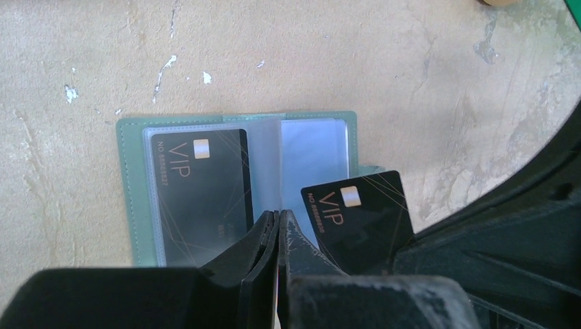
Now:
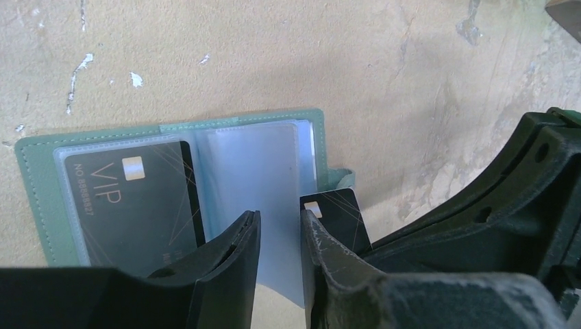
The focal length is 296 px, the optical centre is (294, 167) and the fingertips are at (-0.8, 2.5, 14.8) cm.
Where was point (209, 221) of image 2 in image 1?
[257, 199]
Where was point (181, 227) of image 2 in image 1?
[235, 202]
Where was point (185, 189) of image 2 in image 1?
[240, 170]
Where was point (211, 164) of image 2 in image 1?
[261, 151]
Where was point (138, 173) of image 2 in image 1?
[205, 153]
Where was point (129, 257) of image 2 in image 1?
[192, 226]
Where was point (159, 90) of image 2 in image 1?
[223, 87]
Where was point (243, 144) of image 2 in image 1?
[289, 136]
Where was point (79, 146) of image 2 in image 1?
[162, 127]
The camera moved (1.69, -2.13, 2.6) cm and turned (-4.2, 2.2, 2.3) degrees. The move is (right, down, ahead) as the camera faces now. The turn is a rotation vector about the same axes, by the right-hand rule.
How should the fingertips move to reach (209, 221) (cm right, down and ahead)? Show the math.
In image 1: (257, 199)
Lens distortion: small
With the camera's turn undone = (257, 199) rotated by (4.2, -2.2, -2.3) degrees = (247, 179)
Parallax in y = 179 − 221 = -42 px
Pixels from centre = 179 − 167 = 12 px
Depth = (focal length × move down − pixels from centre × move ahead) / parallax = (296 × (-2.13) − 12 × 2.6) / (-42) = (-630.48 − 31.2) / (-42) = -661.68 / (-42) = 15.8 cm
Right of the camera = (x − centre x) × depth / focal length = (209 − 294) × 15.8 / 296 = -4.5 cm
Down from the camera = (y − centre y) × depth / focal length = (221 − 167) × 15.8 / 296 = 2.9 cm
From the fingertips = (right, down, depth) − fingertips = (-4.5, 2.9, 15.8) − (-0.8, 2.5, 14.8) = (-3.7, 0.4, 1.0) cm
Between the fingers? maybe
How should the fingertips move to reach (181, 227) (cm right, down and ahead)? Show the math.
In image 1: (235, 202)
Lens distortion: small
With the camera's turn undone = (235, 202) rotated by (4.2, -2.2, -2.3) degrees = (225, 183)
Parallax in x = 225 − 181 = 44 px
Pixels from centre = 225 − 294 = -69 px
Depth = (focal length × move right − pixels from centre × move ahead) / parallax = (296 × 1.69 − (-69) × 2.6) / 44 = (500.24 − (-179.4)) / 44 = 679.64 / 44 = 15.4 cm
Right of the camera = (x − centre x) × depth / focal length = (181 − 294) × 15.4 / 296 = -5.9 cm
Down from the camera = (y − centre y) × depth / focal length = (227 − 167) × 15.4 / 296 = 3.1 cm
From the fingertips = (right, down, depth) − fingertips = (-5.9, 3.1, 15.4) − (-0.8, 2.5, 14.8) = (-5.1, 0.6, 0.6) cm
Between the fingers? no
